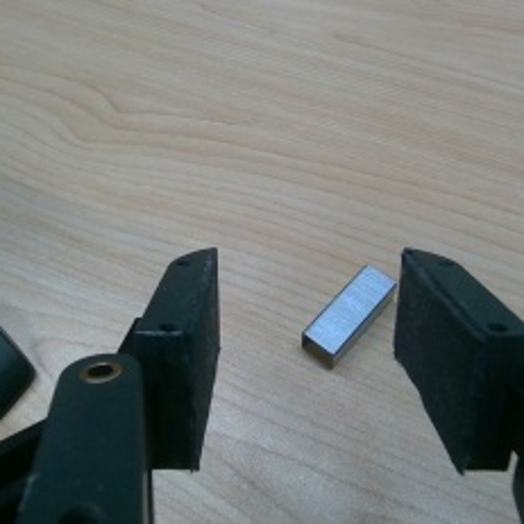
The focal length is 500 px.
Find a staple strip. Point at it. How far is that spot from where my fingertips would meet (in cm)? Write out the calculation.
Where the fingertips would meet: pixel (305, 284), depth ≈ 11.2 cm
Staple strip: pixel (348, 314), depth ≈ 15.7 cm
Forward = object depth − fingertip depth = 15.7 − 11.2 = 4.5 cm
Right of the fingertips ≈ 1.7 cm
Down from the fingertips ≈ 1.2 cm
Straight-line distance = √(forward² + right² + down²) = √(4.5² + 1.7² + 1.2²) = 5.0 cm
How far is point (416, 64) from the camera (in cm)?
25.6
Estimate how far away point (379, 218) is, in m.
0.193
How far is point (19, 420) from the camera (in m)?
0.151
